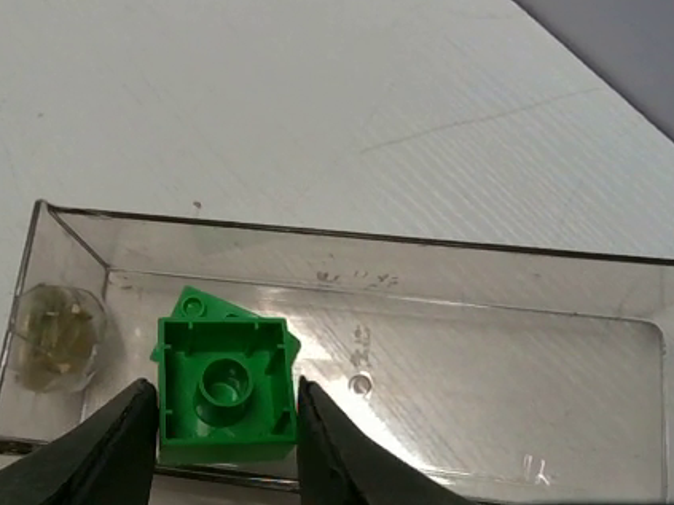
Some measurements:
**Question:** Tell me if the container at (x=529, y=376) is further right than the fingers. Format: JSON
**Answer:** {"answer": true}

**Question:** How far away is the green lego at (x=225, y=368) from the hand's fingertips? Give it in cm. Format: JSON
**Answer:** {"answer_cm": 0.8}

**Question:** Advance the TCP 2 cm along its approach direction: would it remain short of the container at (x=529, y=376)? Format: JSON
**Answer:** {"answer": true}

